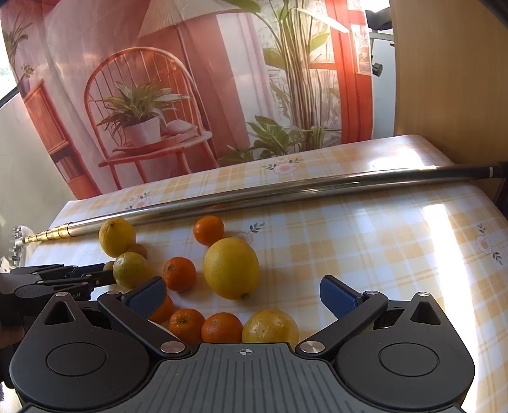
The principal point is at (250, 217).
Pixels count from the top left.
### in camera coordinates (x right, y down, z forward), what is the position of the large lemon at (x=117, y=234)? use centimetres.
-16.7, 1.7, 28.5

